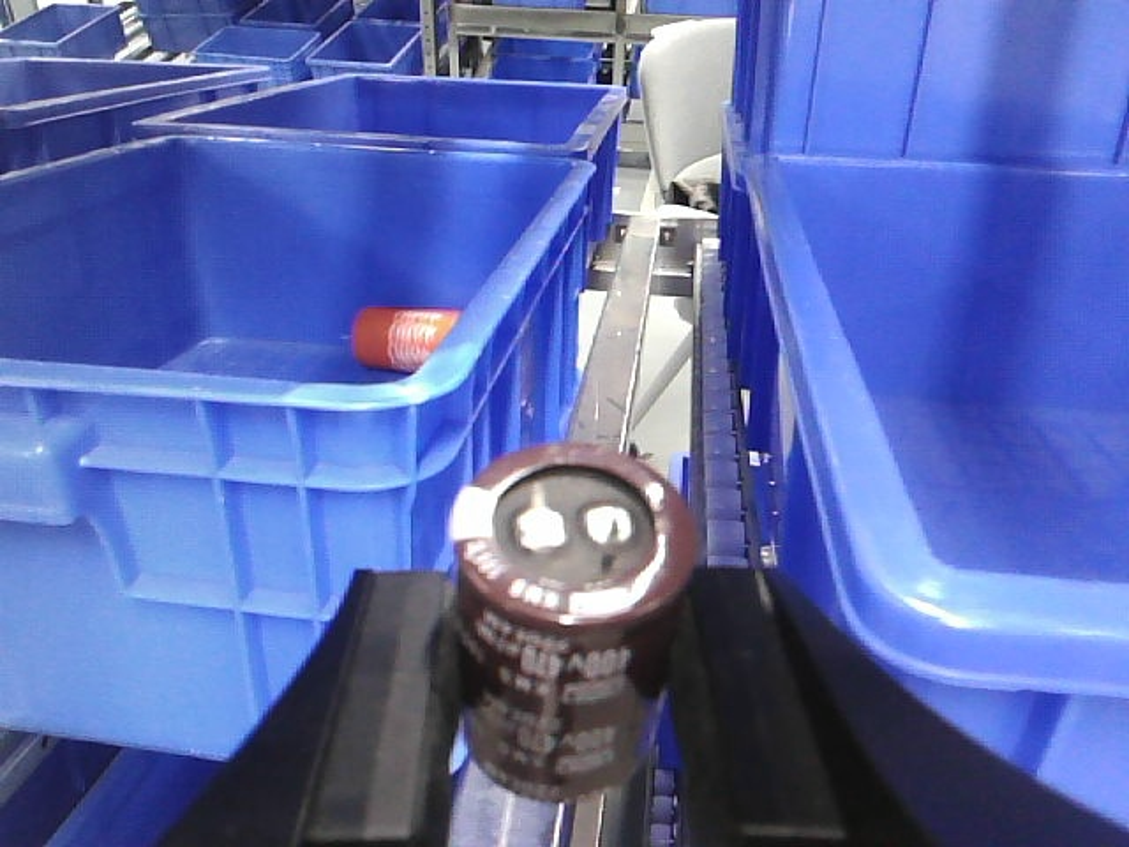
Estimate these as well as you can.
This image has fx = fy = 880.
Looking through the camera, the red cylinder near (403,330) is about 657 millimetres away.
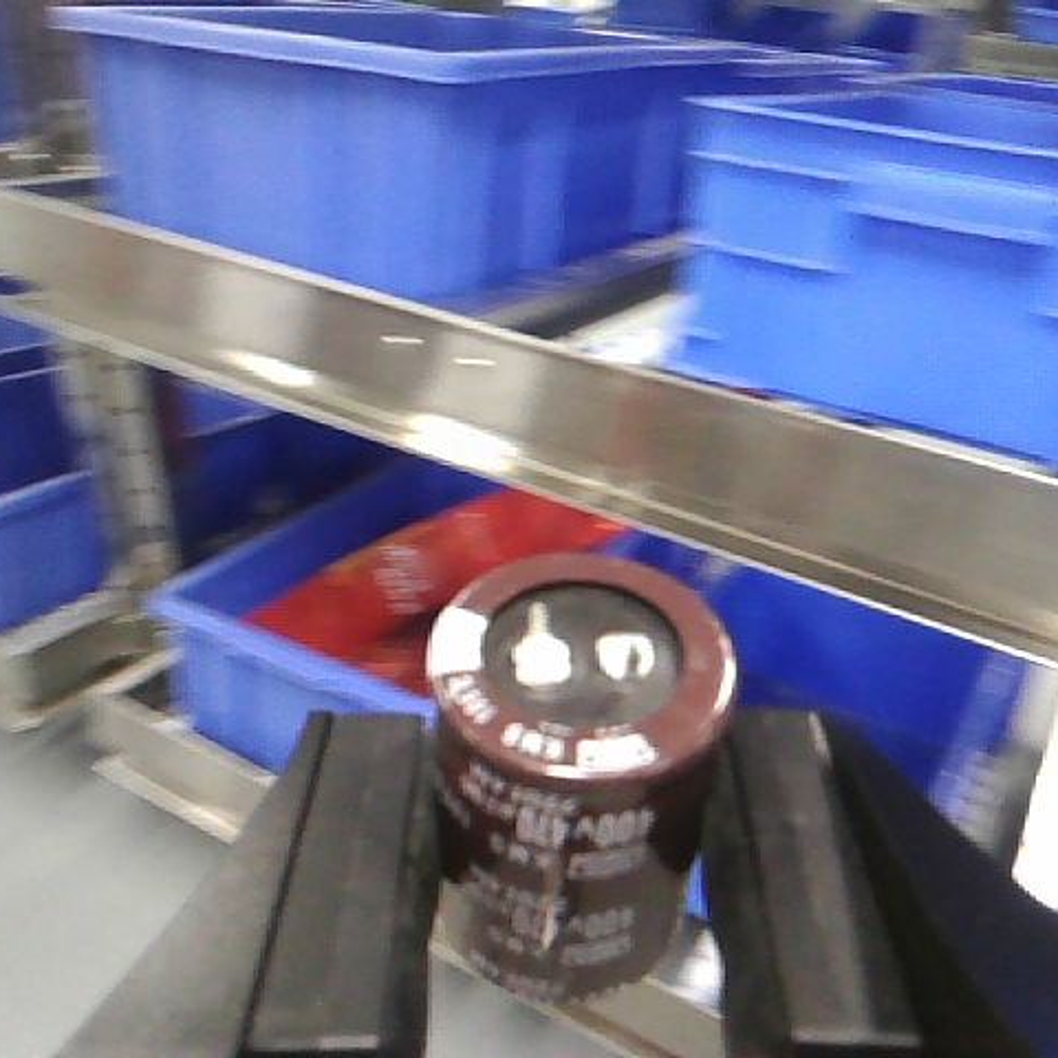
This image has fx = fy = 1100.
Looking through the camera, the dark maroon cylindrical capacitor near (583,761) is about 98 millimetres away.
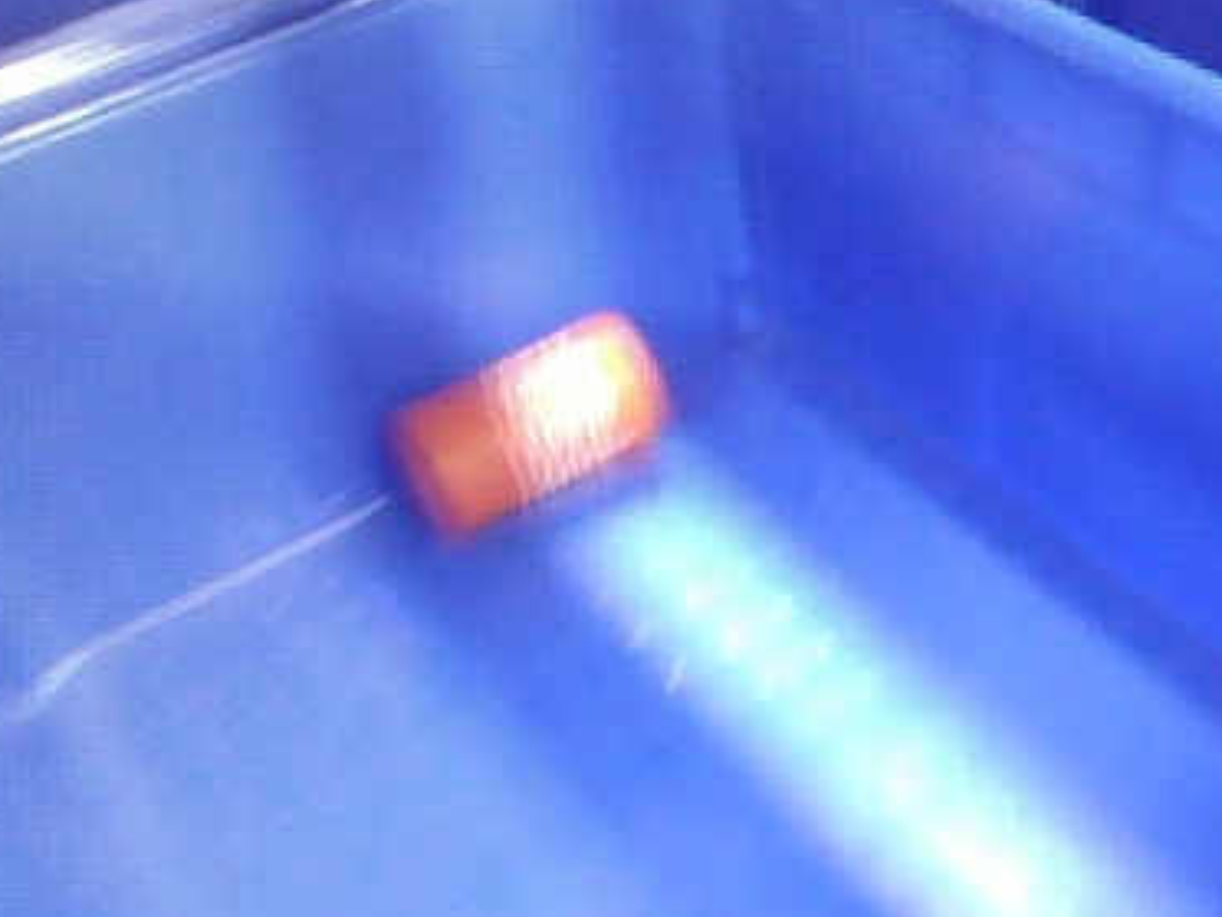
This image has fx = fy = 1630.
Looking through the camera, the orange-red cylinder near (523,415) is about 532 millimetres away.
